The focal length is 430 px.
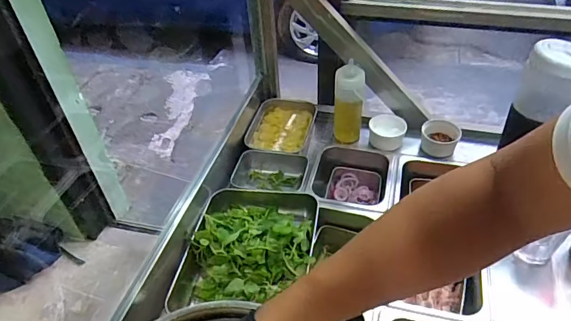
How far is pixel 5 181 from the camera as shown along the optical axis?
1499mm

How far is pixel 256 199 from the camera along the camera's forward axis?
0.78m

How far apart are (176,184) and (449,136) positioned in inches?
65.45

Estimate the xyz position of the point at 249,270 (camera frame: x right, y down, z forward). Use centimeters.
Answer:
(-5.5, 17.1, 66.2)

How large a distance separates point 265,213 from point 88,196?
117.5cm

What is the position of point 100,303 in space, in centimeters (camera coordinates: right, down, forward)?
(-67.5, 52.3, 158.0)

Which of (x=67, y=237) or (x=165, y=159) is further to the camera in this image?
(x=165, y=159)

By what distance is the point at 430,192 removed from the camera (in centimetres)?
38.2

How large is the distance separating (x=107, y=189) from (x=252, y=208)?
51.83 inches

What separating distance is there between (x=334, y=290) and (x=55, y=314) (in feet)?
4.69

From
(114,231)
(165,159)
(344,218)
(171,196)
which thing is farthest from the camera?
(165,159)

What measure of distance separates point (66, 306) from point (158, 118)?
1463 mm

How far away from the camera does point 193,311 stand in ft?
1.69

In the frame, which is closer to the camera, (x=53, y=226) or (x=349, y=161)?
(x=349, y=161)

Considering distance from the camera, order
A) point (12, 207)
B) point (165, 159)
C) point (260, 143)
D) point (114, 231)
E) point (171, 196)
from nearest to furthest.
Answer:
point (260, 143), point (12, 207), point (114, 231), point (171, 196), point (165, 159)

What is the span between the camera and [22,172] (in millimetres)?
1493

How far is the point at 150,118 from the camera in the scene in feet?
8.95

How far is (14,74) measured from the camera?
4.236 ft

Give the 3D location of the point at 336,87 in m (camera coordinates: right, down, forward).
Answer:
(0.100, -0.141, 0.825)

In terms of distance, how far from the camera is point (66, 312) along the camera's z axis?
1.49 metres

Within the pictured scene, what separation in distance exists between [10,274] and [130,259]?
1.293 feet

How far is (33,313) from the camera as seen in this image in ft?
5.03

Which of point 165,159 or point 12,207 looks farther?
point 165,159
